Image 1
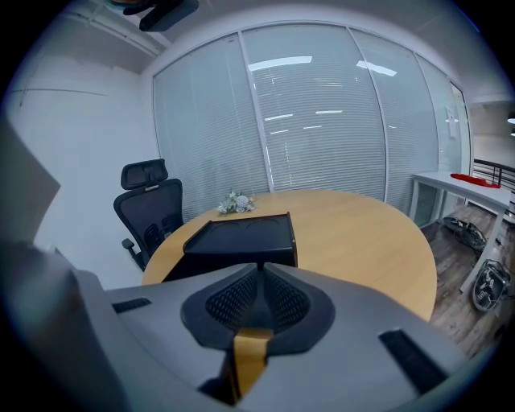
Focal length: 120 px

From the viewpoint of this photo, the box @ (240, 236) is 0.257 m away.
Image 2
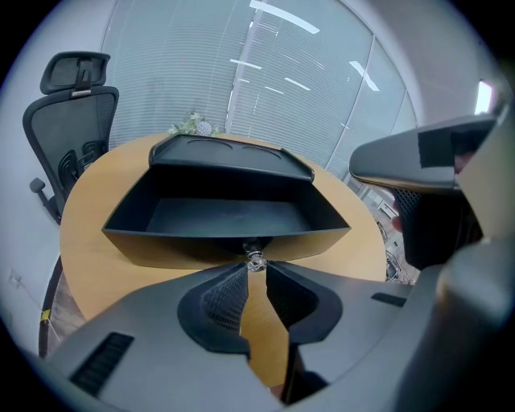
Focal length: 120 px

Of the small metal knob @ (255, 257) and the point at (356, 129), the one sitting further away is the point at (356, 129).
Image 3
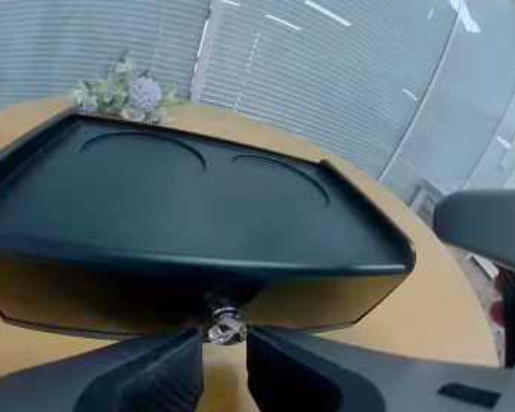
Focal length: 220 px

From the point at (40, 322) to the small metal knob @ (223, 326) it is 0.093 m.
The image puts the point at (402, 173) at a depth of 1.256 m.
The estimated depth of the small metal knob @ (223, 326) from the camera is 0.098 m.
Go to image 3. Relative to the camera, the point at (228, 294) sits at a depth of 0.103 m.
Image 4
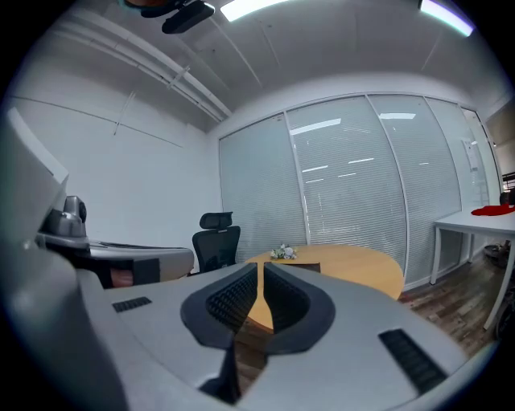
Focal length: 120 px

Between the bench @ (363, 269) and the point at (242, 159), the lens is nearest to the bench @ (363, 269).
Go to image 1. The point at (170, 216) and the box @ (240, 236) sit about 0.834 m from each other.
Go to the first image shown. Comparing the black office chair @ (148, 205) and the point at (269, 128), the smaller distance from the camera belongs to the black office chair @ (148, 205).
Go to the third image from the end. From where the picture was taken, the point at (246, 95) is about 0.642 m away.
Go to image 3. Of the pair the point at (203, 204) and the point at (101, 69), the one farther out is the point at (101, 69).
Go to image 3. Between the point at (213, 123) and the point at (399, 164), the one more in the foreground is the point at (213, 123).
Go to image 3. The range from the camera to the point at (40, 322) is 0.069 m.
